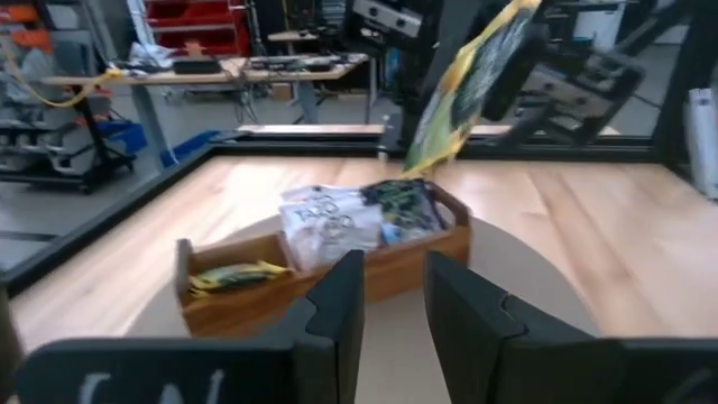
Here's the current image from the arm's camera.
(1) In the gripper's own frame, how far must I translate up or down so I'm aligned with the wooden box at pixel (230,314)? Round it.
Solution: 4 inches down
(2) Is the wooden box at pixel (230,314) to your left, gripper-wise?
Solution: Yes
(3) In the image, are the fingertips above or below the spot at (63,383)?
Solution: Above
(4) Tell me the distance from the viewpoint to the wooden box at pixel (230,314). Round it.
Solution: 10 inches
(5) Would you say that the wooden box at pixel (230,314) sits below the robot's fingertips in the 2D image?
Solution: Yes
